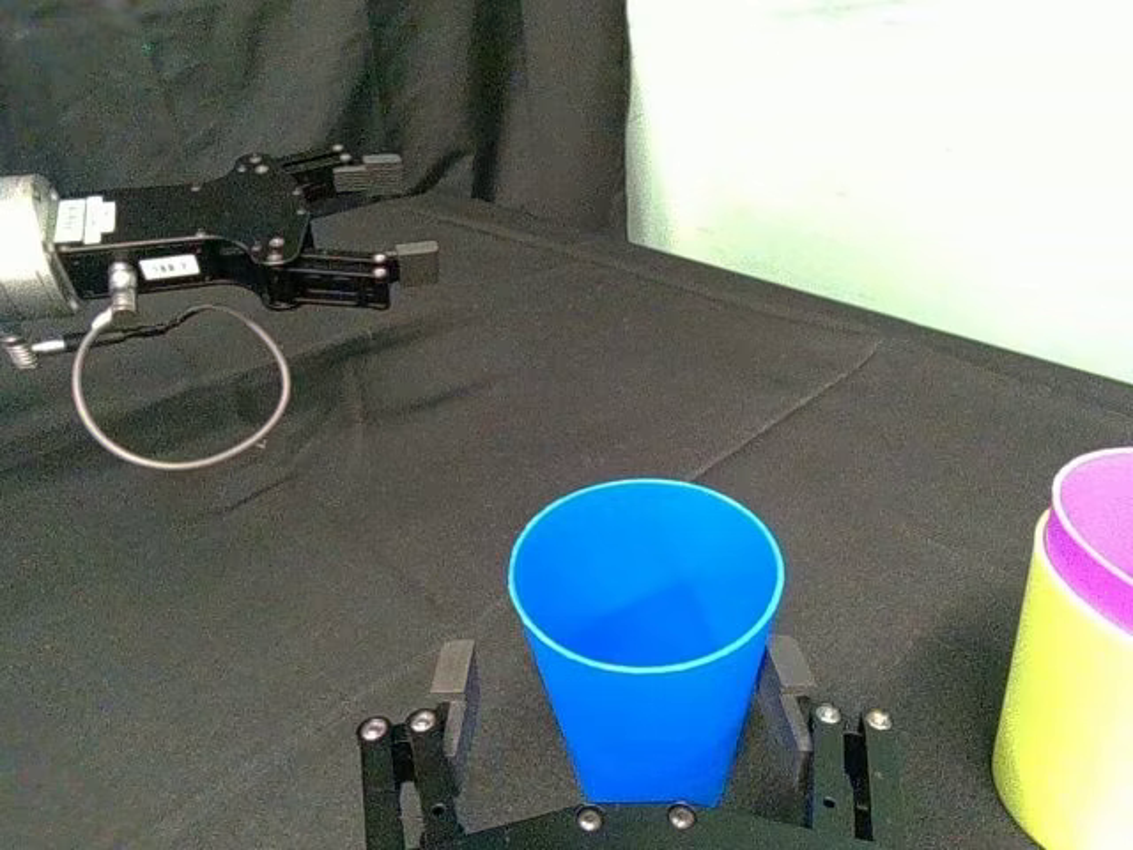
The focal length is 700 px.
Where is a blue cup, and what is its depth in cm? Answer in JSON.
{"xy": [643, 579], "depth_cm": 20.1}
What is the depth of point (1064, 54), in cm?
53.5
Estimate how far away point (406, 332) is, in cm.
48.6
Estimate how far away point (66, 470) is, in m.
0.37
